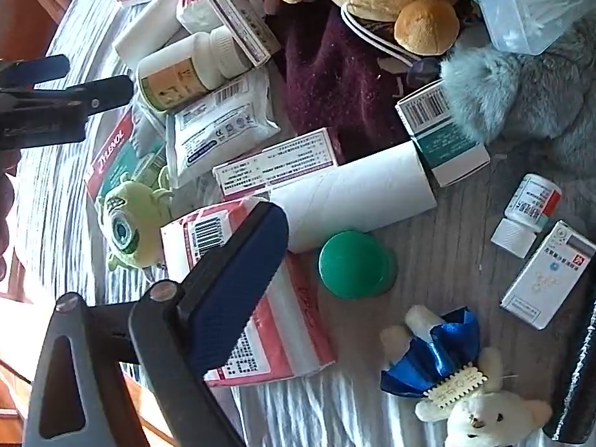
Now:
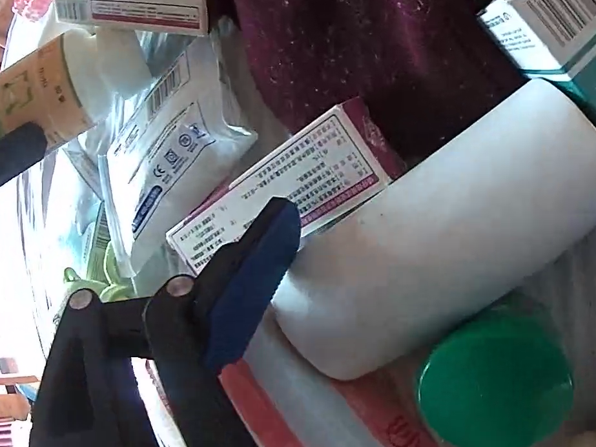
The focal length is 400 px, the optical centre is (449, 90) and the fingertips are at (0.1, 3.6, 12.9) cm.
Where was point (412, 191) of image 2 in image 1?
[336, 174]
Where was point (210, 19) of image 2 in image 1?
[267, 61]
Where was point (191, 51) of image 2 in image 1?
[250, 76]
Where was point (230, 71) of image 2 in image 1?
[272, 93]
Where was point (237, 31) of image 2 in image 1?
[281, 76]
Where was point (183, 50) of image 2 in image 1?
[245, 74]
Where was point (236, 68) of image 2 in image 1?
[275, 93]
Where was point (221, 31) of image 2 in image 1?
[269, 68]
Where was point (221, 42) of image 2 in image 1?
[269, 76]
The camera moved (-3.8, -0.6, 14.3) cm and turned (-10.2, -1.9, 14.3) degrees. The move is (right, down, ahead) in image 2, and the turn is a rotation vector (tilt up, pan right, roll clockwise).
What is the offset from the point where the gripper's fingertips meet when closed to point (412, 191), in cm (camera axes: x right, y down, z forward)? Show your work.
Same point in image 1: (336, 174)
Lens distortion: too large to triangulate
Estimated depth ≈ 9.6 cm
Right of the camera = (x - centre x) * depth / focal length = (412 - 449) * 9.6 / 400 = -0.9 cm
Down from the camera = (y - centre y) * depth / focal length = (191 - 90) * 9.6 / 400 = 2.4 cm
Offset = (right, down, depth) - fingertips = (-0.9, 2.4, 9.6) - (0.1, 3.6, 12.9) = (-1.0, -1.2, -3.3) cm
Between the fingers? no
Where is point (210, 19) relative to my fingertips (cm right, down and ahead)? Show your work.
Same point in image 1: (267, 61)
Lens distortion: too large to triangulate
Estimated depth ≈ 13.5 cm
Right of the camera ≈ -9.4 cm
Down from the camera ≈ -2.8 cm
Offset = (right, down, depth) - fingertips = (-9.4, -2.8, 13.5) - (0.1, 3.6, 12.9) = (-9.5, -6.4, 0.6) cm
Between the fingers? no
